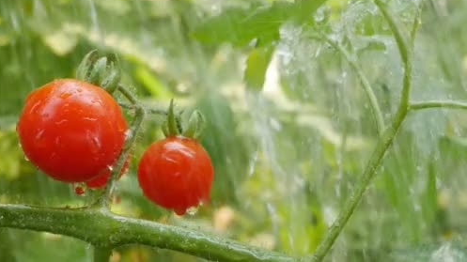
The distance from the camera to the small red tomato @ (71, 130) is 28.2 cm.
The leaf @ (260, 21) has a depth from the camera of 30.2 cm.
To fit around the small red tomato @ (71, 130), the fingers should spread 2.6 cm.
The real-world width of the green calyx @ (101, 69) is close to 1.1 cm.
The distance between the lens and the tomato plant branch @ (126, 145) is 28.5 cm.
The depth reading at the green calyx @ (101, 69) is 29.2 cm.
